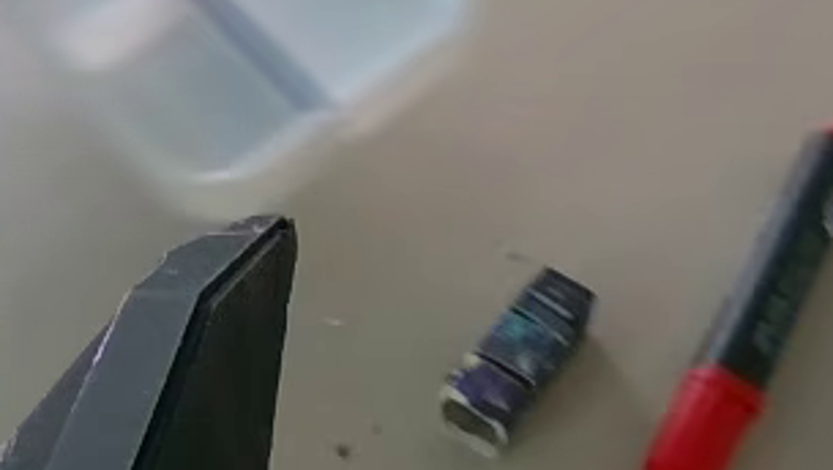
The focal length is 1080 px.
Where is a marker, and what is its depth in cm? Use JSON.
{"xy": [719, 397], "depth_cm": 23.4}
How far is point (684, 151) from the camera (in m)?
0.304
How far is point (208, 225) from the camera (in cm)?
27.0
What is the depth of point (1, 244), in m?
0.262
